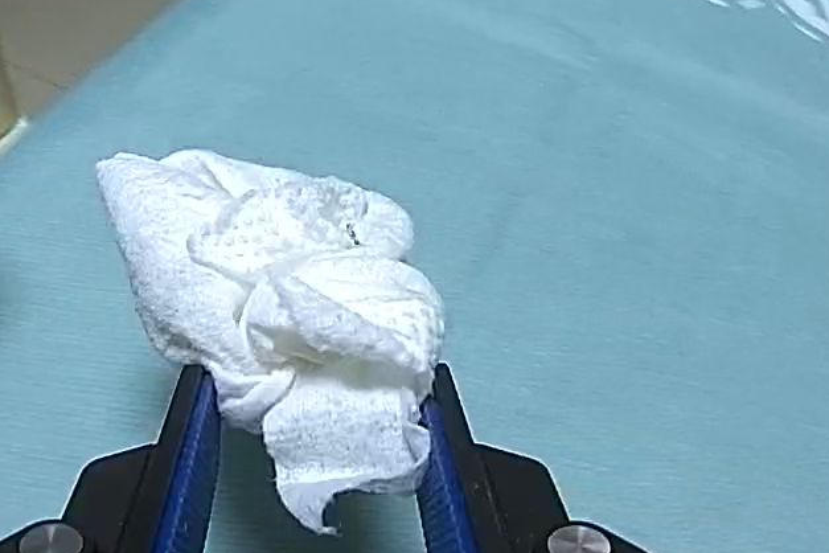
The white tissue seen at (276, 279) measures 3.8 cm across.
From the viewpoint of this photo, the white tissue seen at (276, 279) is 11.7 cm away.
